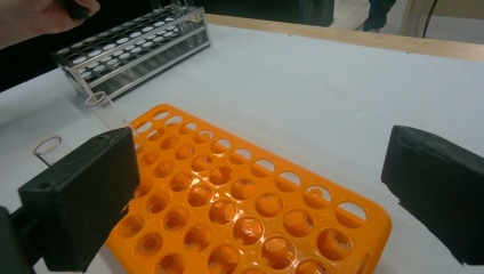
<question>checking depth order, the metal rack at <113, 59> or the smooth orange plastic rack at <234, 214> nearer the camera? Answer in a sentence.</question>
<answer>Comparing how far the metal rack at <113, 59> and the smooth orange plastic rack at <234, 214> are from the camera, the nearer is the smooth orange plastic rack.</answer>
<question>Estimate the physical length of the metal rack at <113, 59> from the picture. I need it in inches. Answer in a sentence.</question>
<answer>At full length, the metal rack at <113, 59> measures close to 9.8 inches.</answer>
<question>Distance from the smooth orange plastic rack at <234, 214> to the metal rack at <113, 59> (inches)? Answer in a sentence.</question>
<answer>A straight line from the metal rack at <113, 59> to the smooth orange plastic rack at <234, 214> would be 13.1 inches long.</answer>
